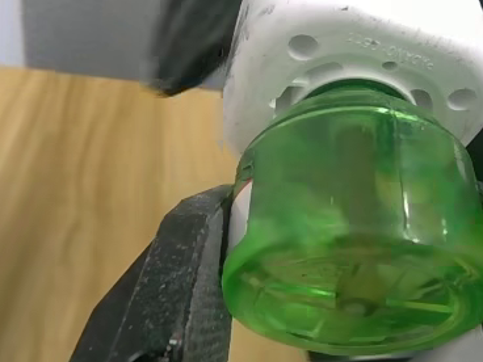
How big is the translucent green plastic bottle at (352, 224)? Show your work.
Physical span ≈ 4.5 cm
Endpoints: (337, 87), (367, 353)
Span in pixels = √((367 − 337)² + (353 − 87)²) = 268 px
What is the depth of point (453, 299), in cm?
7.7
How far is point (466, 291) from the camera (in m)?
0.075
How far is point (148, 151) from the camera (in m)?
0.499
